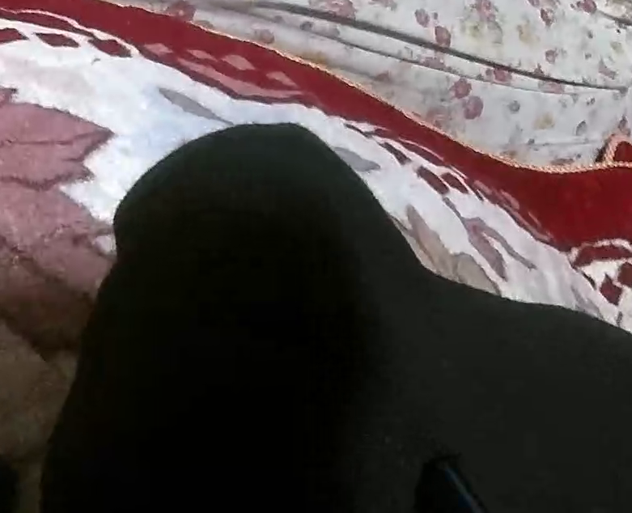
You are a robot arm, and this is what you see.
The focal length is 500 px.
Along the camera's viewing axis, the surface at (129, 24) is 0.289 metres out.
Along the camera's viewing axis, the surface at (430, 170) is 0.340 metres out.
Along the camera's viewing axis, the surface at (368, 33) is 0.399 metres out.
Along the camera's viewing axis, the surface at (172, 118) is 0.212 metres out.
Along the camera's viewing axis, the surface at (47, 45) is 0.212 metres out.
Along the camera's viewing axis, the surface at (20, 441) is 0.095 metres out.
